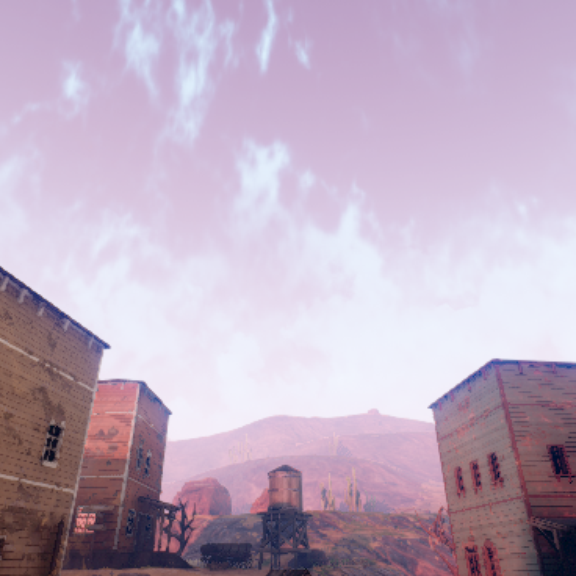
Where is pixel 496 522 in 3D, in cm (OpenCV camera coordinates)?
(983, 1100, 2390)

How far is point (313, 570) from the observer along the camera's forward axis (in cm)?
3415

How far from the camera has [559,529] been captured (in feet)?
64.2

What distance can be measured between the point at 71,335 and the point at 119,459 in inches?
587

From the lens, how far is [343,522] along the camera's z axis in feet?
170

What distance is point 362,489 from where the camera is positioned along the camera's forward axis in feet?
264

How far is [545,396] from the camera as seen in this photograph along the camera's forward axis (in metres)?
24.2

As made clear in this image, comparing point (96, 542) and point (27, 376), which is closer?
point (27, 376)

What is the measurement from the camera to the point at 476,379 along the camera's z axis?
86.8ft

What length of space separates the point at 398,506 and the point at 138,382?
183 ft

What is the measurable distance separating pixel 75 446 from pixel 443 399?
803 inches

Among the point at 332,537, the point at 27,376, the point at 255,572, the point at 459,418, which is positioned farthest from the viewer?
the point at 332,537

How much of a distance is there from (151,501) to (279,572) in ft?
67.7

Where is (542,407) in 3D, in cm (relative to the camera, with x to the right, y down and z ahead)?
(1206, 567, 2392)

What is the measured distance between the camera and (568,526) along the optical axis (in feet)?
63.1

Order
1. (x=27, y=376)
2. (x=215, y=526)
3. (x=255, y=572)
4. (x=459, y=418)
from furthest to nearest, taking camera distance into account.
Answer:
(x=215, y=526) → (x=255, y=572) → (x=459, y=418) → (x=27, y=376)

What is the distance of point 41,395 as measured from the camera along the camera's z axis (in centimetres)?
1841

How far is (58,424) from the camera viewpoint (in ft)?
63.0

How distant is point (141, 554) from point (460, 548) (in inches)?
767

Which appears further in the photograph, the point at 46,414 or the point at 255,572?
the point at 255,572

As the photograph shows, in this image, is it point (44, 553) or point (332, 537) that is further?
point (332, 537)

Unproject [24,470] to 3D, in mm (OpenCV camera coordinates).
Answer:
(-8988, 6204, 17244)

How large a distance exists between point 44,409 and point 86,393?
2.67 metres
